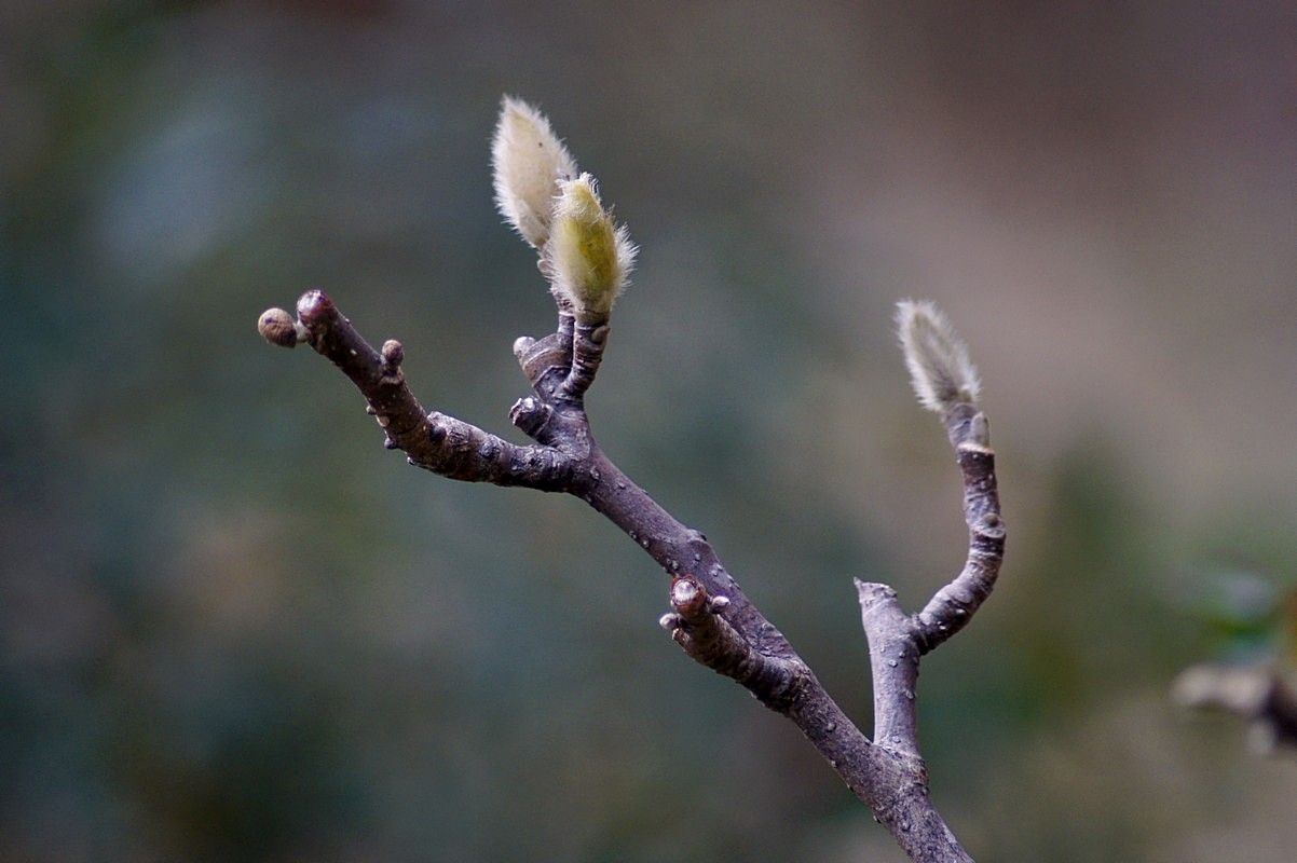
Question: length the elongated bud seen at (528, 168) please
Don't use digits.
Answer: two centimetres

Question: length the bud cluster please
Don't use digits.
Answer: three centimetres

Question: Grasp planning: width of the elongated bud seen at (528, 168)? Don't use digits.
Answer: one centimetre

